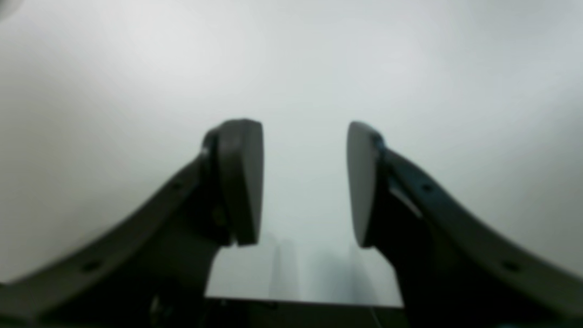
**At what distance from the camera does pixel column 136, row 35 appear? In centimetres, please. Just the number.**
18.1

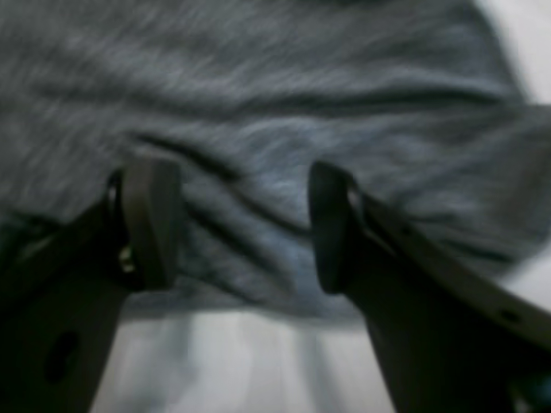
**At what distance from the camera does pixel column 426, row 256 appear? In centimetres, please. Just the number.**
7.0

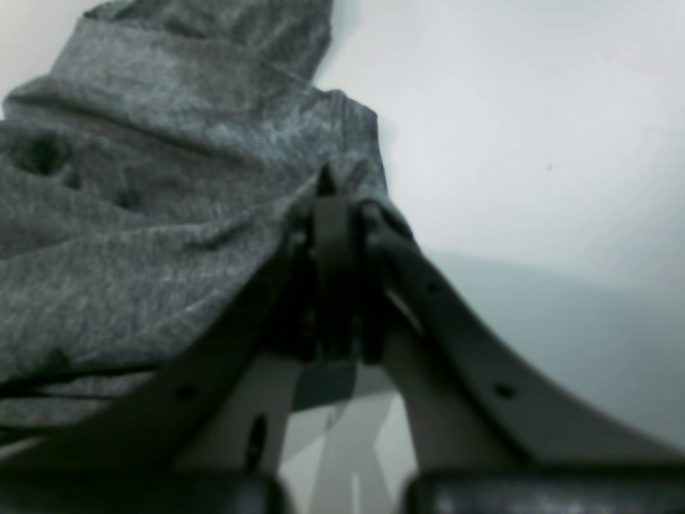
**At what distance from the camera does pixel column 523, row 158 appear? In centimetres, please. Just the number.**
19.2

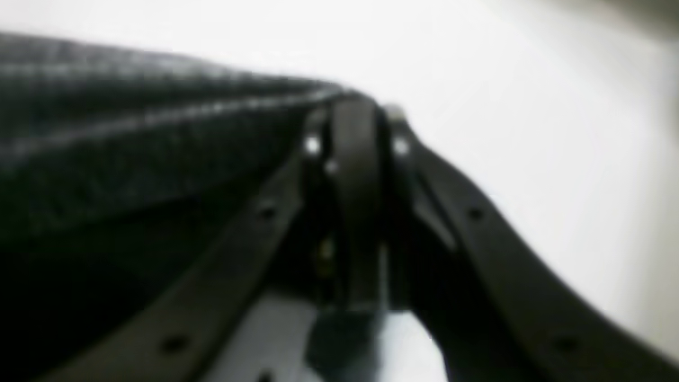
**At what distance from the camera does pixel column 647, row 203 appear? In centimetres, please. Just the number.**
32.1

